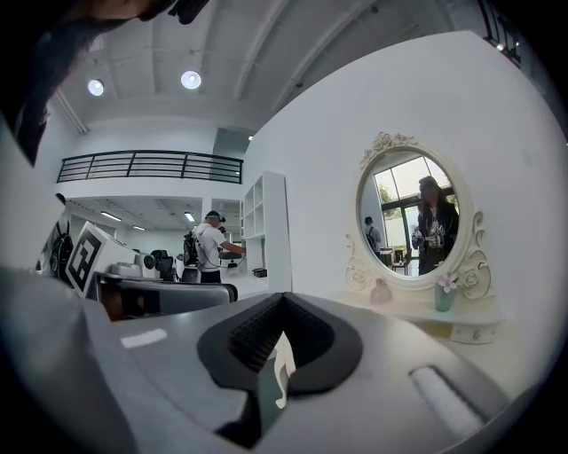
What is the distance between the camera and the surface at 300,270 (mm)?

1107 millimeters.

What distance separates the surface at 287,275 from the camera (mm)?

1224 millimeters.

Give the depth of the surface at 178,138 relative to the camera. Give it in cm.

298.8 centimeters.

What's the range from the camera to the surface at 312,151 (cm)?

96.1 centimeters.

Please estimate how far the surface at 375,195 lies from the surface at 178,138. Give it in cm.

504.3 centimeters.

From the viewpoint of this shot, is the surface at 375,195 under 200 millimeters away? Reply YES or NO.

NO.

